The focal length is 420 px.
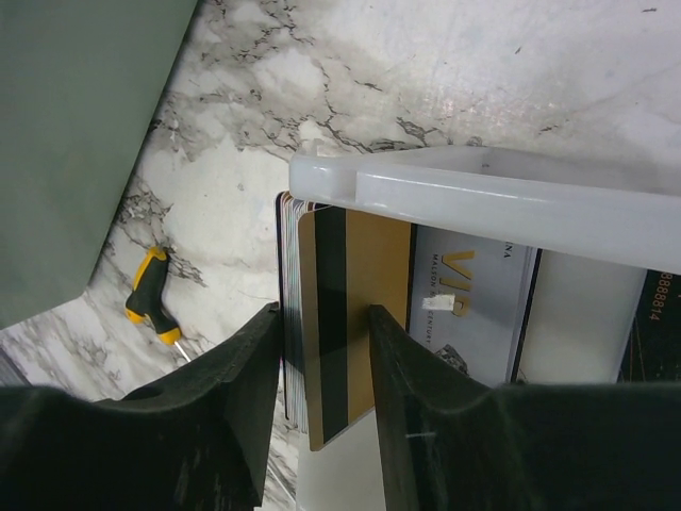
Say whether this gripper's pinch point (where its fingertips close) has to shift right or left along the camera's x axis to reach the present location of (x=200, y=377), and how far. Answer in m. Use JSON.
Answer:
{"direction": "left", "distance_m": 0.023}

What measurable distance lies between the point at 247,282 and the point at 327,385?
0.408 feet

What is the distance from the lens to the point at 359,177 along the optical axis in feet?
0.31

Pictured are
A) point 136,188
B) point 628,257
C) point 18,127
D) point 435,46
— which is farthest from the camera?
point 136,188

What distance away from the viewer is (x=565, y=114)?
13.1 centimetres

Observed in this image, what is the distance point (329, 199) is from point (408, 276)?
0.07m

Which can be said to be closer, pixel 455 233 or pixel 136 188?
pixel 455 233

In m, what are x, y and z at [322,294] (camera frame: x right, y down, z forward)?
(-0.007, 0.011, 0.131)

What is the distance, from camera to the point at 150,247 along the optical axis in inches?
12.16

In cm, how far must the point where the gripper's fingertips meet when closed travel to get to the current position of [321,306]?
1.8

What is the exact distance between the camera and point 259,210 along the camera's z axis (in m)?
0.23

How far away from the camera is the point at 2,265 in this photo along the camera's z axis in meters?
0.26

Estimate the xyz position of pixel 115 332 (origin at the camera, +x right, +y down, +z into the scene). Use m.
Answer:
(-0.216, 0.070, 0.391)

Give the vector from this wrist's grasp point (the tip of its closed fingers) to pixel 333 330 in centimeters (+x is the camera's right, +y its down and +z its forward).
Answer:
(0.2, 0.4, -1.2)

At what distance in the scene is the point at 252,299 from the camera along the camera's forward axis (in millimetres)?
252

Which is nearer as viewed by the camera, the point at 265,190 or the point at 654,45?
the point at 654,45

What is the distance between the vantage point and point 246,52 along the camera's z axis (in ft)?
0.67

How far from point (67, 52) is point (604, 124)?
0.688 feet

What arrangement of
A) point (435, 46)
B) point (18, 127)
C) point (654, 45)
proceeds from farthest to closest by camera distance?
point (18, 127), point (435, 46), point (654, 45)

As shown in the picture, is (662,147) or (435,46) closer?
(662,147)

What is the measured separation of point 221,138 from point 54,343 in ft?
1.46

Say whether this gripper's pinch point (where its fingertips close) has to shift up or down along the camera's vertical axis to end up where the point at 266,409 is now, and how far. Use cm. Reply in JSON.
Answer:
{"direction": "down", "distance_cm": 2.1}

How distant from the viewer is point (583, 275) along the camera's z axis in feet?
0.44

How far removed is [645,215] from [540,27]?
9.3cm

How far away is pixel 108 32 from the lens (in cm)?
18.3

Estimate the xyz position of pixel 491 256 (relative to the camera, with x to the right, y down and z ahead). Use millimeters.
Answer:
(53, -1, 149)

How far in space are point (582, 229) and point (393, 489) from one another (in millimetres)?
64
